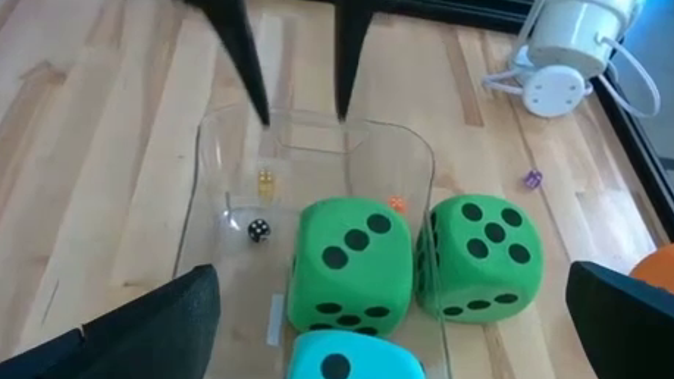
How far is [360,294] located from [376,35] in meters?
0.416

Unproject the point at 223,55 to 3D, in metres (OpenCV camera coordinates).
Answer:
(-0.125, -0.148, 0.545)

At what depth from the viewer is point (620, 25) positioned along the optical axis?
20.73 inches

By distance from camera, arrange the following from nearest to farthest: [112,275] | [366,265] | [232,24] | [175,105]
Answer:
[232,24]
[366,265]
[112,275]
[175,105]

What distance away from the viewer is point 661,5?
119.49 inches

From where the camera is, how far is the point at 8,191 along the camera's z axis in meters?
0.394

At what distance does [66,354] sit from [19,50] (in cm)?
53.4

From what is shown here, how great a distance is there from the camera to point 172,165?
43.9cm

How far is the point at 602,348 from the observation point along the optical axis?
0.091 meters

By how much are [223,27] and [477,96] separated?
16.37 inches

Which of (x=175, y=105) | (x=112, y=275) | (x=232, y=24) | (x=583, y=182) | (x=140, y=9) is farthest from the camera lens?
(x=140, y=9)

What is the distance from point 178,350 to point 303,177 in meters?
0.373

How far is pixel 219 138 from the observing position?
468 mm

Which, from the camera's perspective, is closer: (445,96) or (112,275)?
(112,275)

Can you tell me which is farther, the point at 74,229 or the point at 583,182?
the point at 583,182

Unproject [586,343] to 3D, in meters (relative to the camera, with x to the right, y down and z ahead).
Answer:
(0.053, 0.032, 0.097)

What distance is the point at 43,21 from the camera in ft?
1.731

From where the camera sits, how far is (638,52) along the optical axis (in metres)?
2.601

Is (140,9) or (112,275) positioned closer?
(112,275)

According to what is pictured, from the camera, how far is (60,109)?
45.7 cm

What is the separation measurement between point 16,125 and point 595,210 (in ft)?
1.856

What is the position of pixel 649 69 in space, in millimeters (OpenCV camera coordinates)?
(1678, -642, 2501)

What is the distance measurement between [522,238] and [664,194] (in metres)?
0.270
